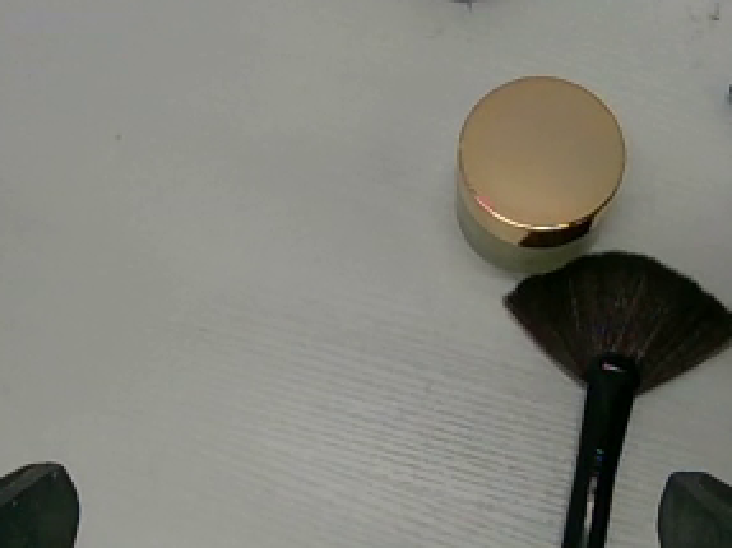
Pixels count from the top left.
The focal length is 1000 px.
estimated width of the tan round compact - 0.053 m.
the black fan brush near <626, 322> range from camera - 0.347 m.
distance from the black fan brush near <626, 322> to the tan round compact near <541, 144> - 0.069 m.
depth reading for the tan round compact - 0.325 m.
